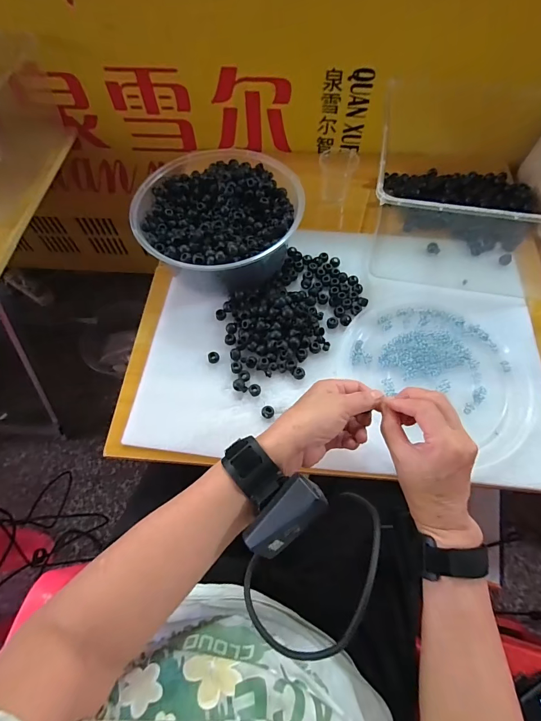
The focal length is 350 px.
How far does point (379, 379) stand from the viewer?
0.49m

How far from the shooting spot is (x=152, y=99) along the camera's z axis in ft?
2.25

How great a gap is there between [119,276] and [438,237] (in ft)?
3.89

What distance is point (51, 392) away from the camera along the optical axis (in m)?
1.08

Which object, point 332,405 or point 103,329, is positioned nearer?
point 332,405

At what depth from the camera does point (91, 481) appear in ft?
3.49

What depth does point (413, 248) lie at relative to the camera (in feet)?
1.94

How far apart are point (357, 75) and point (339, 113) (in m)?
0.06

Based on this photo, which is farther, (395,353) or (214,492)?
(395,353)

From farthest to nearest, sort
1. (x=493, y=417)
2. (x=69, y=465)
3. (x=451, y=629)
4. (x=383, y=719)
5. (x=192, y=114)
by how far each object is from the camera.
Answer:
1. (x=69, y=465)
2. (x=192, y=114)
3. (x=493, y=417)
4. (x=383, y=719)
5. (x=451, y=629)

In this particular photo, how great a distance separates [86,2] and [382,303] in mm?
671

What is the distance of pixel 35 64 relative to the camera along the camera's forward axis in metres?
0.65

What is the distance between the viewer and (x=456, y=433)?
1.083ft

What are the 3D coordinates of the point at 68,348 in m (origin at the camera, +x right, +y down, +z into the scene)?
(-0.638, -0.038, 1.120)

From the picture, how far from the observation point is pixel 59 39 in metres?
0.61

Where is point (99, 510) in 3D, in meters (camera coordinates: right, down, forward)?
(-0.498, 0.437, 1.036)

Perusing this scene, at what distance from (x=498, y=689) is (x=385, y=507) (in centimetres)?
17.6

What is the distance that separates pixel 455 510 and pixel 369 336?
10.04 inches

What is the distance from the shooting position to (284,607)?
40.4cm

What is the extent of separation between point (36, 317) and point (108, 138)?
0.99m

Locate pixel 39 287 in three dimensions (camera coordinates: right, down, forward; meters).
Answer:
(-0.951, -0.302, 1.459)

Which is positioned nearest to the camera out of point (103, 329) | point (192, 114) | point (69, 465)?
point (192, 114)

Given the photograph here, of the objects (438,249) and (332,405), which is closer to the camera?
(332,405)
